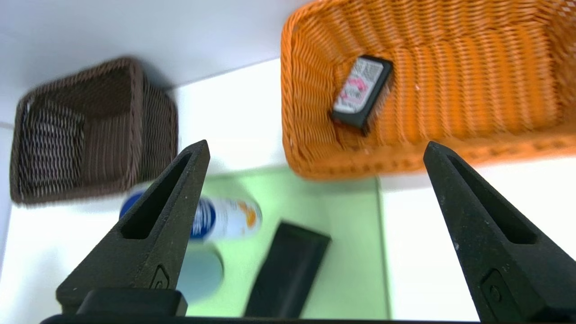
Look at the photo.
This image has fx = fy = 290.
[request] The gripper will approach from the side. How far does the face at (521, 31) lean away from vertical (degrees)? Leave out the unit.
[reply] 81
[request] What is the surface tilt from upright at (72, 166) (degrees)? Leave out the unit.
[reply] 24
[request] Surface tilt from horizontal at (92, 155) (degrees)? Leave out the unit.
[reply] 1
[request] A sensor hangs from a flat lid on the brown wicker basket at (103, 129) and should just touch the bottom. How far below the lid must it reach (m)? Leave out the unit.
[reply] 0.095
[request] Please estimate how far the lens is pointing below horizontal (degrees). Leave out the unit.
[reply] 64
